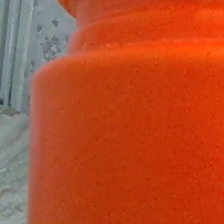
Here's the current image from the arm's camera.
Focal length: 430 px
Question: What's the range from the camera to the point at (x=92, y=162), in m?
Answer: 0.047 m

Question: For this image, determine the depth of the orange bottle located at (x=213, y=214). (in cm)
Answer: 4.2 cm

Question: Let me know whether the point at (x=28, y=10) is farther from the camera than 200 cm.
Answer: no

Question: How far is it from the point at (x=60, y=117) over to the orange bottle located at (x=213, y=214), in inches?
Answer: 0.8 in

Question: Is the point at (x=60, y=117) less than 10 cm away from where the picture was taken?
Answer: yes

